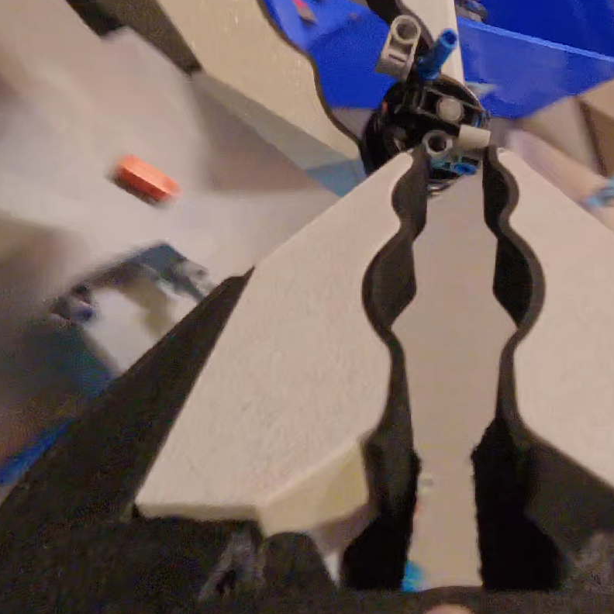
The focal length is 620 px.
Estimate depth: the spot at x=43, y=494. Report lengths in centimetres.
7.6 cm.
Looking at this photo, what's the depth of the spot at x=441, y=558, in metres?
0.299 m.
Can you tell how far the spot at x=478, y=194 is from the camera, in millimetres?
403 mm.
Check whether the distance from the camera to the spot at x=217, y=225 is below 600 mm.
Yes.
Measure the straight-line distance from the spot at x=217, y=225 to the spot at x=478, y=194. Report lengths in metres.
0.198 m.
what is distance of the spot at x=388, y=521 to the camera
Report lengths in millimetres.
280 mm.
